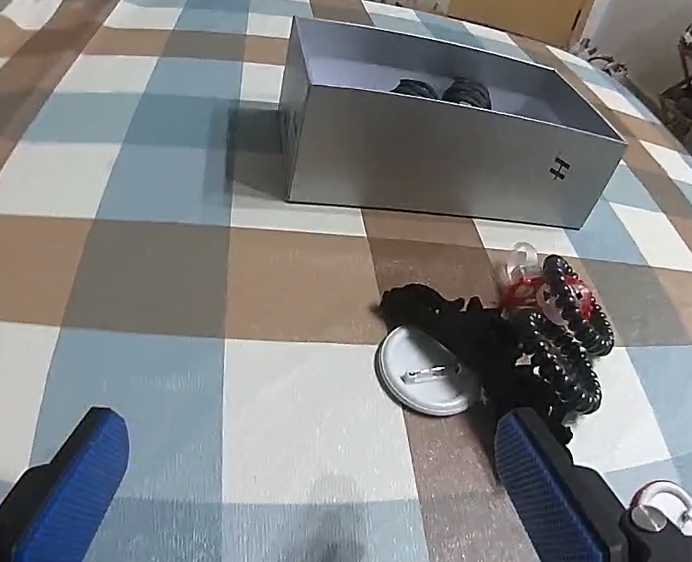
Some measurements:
What is the true 3D distance from the spot at 12,265 to the spot at 221,31, in inches? Answer in a sentence.
Answer: I get 11.5 inches.
What's the depth to the spot at 12,265, in inches? Tell me briefly.
Answer: Approximately 7.1 inches.
The spot at 492,8 — depth, in inches? Answer in a sentence.
Answer: It's 81.3 inches away.
Answer this for the image: the spot at 376,518 closer to the camera than the spot at 522,9?
Answer: yes
In terms of distance to the camera, which is greater: the spot at 56,241 or the spot at 257,13? Answer in a sentence.
Answer: The spot at 257,13, it's more distant.
How far is the spot at 376,518 from the spot at 492,8, in inches? Answer in a sentence.
Answer: It's about 95.6 inches.
Estimate the distance between the camera and the spot at 221,31. Answer in inches. Answer in a sentence.
Answer: It's about 15.2 inches away.
